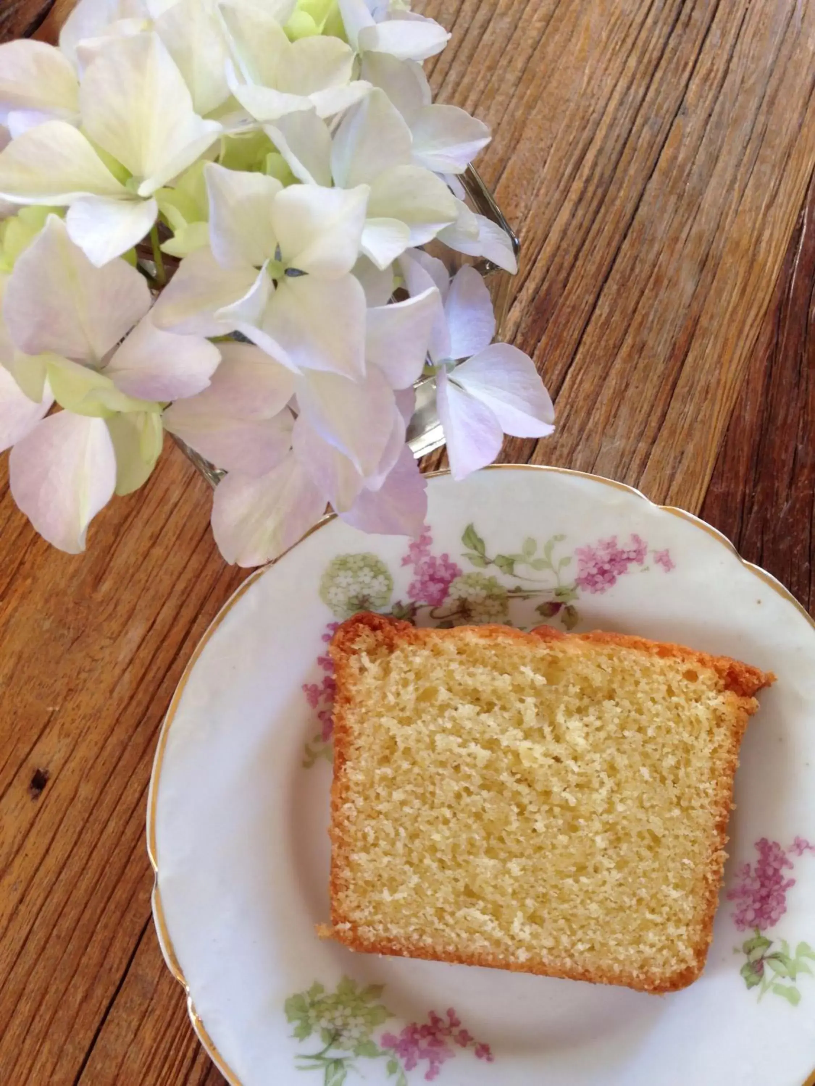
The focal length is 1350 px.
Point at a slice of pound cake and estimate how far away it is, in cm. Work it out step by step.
Position in the image: (534, 797)
Endpoints: (335, 771), (726, 823)
Apparent span = √((726 - 335)² + (823 - 771)²) = 394 px
True span ≈ 9.3 cm
Depth = focal length × true span / apparent span = 1350 × 9.3 / 394 = 31.9 cm
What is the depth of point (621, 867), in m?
0.317
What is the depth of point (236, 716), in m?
0.322
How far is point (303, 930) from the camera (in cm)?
32.8
